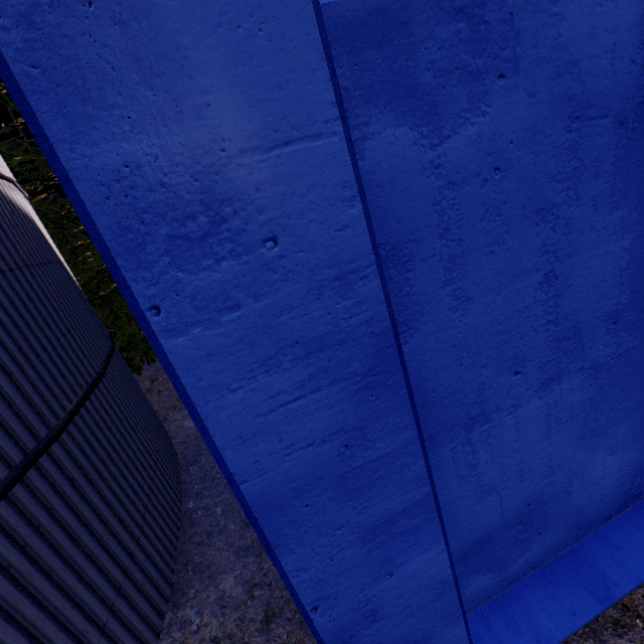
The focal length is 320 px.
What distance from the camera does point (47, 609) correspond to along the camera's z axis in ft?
9.29

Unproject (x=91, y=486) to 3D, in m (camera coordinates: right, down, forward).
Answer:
(-2.68, 1.91, 3.73)

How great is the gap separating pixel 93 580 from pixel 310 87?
4.77m

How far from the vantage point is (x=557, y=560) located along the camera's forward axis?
11.3 feet

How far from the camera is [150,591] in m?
4.07

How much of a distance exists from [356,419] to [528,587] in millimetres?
3469

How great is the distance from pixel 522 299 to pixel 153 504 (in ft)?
18.3

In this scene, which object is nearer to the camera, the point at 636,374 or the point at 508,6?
the point at 508,6

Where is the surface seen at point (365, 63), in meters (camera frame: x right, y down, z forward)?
(0.22, -1.28, 1.60)

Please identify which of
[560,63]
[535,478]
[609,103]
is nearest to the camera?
[560,63]

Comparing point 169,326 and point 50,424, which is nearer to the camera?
point 169,326

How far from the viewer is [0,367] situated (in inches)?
125

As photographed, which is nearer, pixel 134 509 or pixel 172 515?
pixel 134 509

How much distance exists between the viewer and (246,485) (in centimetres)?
146

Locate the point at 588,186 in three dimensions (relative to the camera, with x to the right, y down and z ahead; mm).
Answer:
(1845, -938, 2232)

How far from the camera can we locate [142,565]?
4086 millimetres

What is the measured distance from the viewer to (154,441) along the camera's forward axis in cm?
596

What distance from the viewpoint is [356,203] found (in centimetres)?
127

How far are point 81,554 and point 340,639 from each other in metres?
2.96

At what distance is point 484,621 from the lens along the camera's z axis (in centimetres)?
318

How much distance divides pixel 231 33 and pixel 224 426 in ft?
4.55

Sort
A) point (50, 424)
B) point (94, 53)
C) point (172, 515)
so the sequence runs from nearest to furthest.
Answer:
point (94, 53) < point (50, 424) < point (172, 515)

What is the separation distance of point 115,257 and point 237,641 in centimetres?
467
